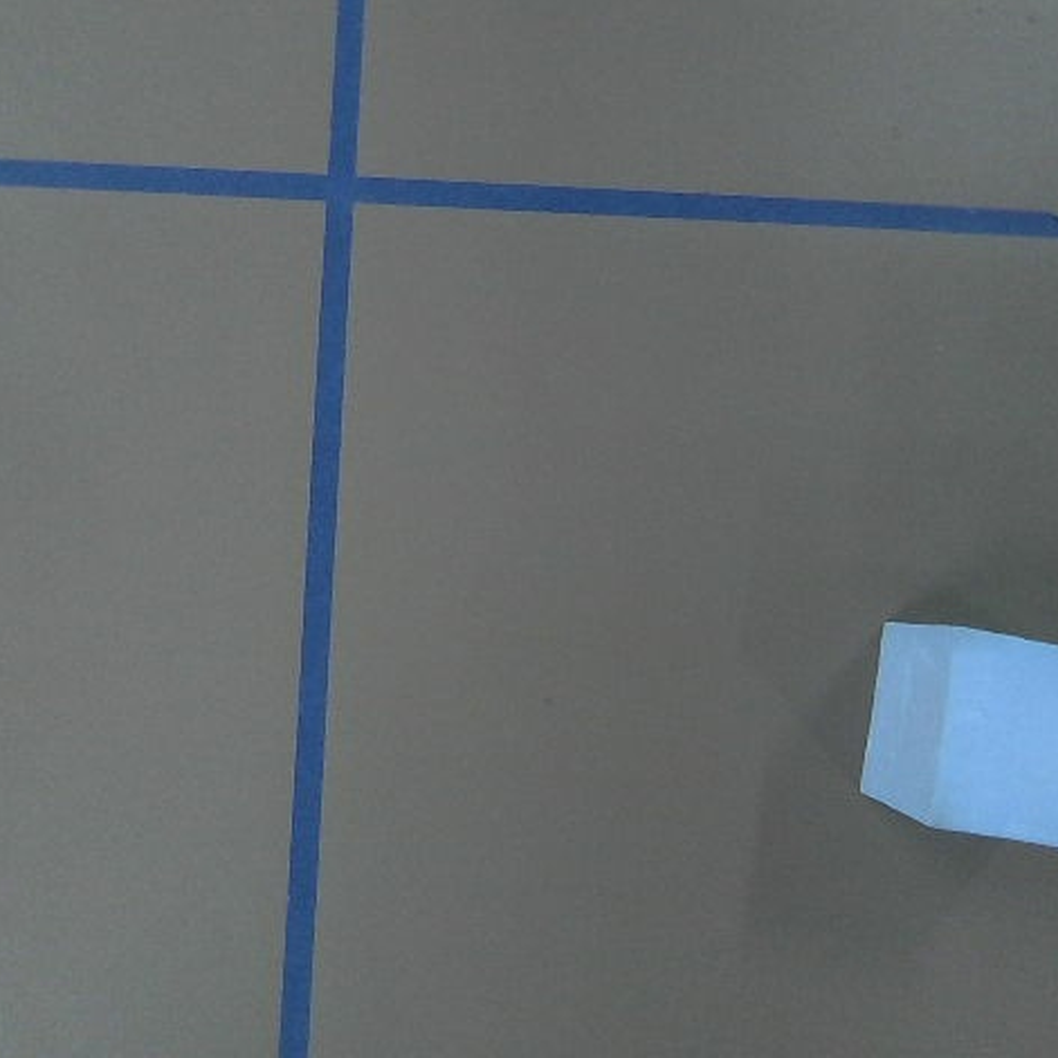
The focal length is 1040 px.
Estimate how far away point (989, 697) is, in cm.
30.3
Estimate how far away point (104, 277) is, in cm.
36.8
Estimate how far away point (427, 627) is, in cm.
36.5
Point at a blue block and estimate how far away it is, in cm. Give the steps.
Location: (1000, 737)
Endpoints: (986, 833), (1018, 638)
Span in the image = √((1018 − 986)² + (833 − 638)²) = 198 px
Physical span ≈ 5.7 cm
Distance = focal length × physical span ÷ span in the image = 1040 × 5.7 ÷ 198 = 29.9 cm
